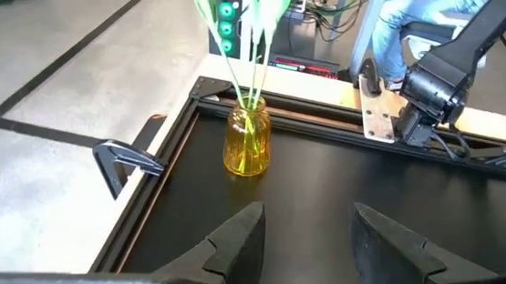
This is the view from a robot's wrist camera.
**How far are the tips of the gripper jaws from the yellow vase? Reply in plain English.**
I'd put it at 28.9 centimetres.

